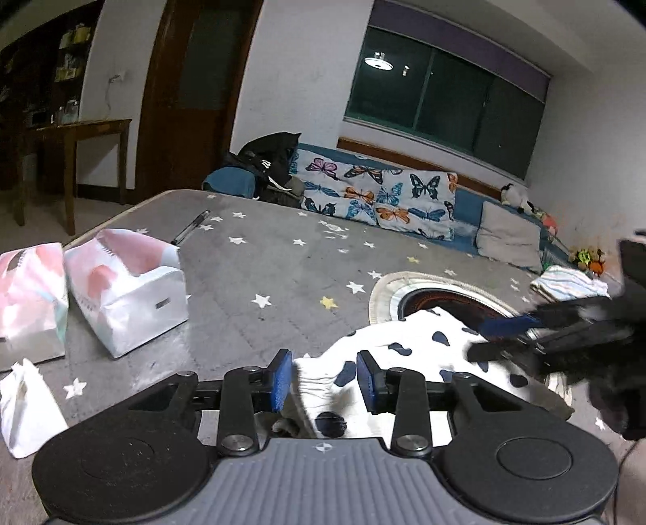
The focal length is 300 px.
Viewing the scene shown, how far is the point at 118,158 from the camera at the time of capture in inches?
79.63

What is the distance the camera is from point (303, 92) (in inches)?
72.04

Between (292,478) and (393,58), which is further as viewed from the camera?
(393,58)

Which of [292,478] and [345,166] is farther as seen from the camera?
[345,166]

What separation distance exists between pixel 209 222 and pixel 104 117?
2616 mm

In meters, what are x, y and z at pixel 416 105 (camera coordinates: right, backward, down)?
(0.877, -2.391, -1.680)

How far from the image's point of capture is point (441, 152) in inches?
94.40

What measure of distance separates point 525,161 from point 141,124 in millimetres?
3771

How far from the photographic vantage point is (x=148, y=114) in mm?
1879

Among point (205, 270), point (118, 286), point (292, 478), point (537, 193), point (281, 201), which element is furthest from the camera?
point (537, 193)

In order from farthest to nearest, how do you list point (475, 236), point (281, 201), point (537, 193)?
point (537, 193)
point (475, 236)
point (281, 201)

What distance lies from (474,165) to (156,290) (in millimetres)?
2928

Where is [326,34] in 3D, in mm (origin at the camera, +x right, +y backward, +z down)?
(12, -1592, -1776)

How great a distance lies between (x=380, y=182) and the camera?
6.174 feet

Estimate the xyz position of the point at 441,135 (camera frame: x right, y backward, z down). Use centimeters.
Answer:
(115.4, -252.0, -143.9)

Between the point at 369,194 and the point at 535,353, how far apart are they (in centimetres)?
182.7

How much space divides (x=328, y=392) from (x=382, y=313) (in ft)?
0.676

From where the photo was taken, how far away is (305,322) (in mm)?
306

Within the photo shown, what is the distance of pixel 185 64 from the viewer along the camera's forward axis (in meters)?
1.809

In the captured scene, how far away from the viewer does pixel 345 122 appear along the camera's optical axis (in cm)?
235.9

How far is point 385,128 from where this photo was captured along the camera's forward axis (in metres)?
2.357

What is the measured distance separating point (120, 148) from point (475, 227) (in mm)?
3035

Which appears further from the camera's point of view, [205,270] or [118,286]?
[205,270]
